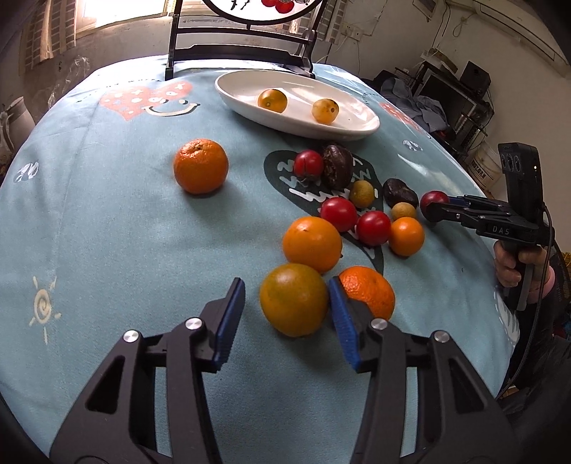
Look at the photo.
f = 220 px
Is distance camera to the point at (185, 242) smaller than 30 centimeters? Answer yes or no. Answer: yes
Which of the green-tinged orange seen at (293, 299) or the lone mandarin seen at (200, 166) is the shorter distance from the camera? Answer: green-tinged orange
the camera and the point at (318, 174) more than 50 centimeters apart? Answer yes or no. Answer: no
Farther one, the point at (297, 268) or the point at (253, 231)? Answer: point at (253, 231)
